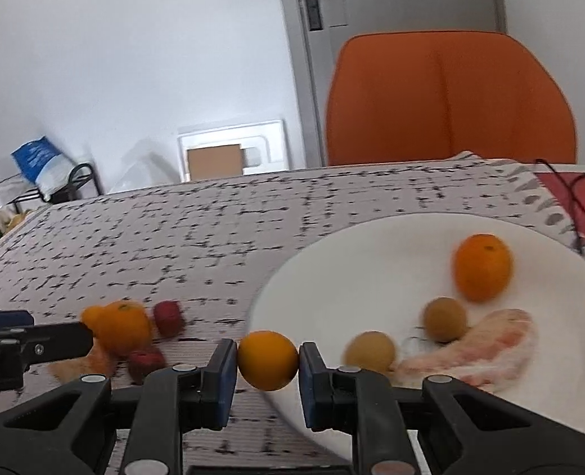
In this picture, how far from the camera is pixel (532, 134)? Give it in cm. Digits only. 66.1
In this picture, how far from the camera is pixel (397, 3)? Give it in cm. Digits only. 141.1
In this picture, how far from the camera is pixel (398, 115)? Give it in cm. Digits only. 69.1
